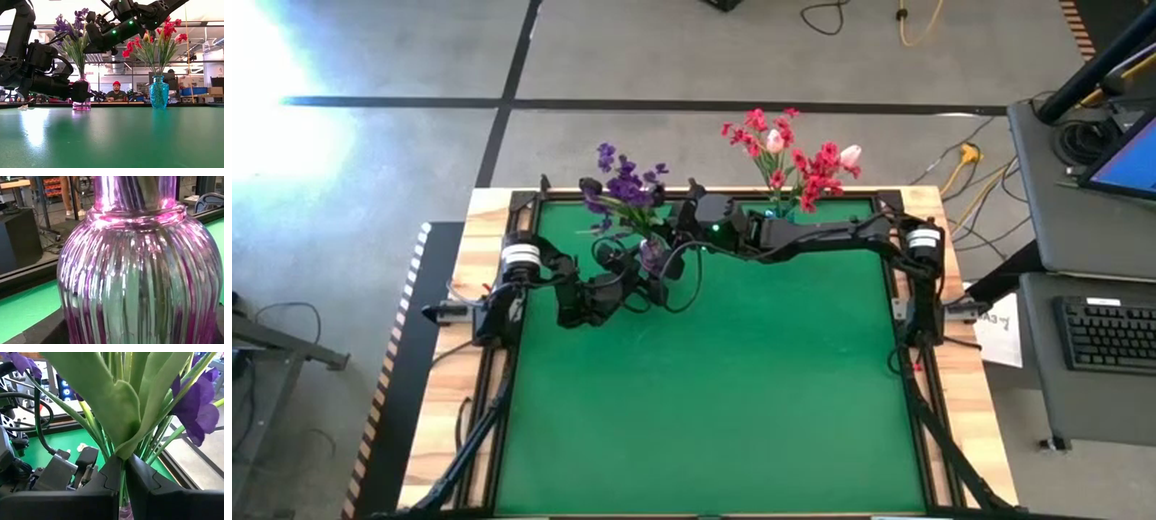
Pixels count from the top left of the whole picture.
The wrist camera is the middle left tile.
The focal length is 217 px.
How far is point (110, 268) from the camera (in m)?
0.07
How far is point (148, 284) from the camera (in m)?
0.07
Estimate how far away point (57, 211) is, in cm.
410.5
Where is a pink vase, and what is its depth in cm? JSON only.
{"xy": [140, 289], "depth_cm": 6.6}
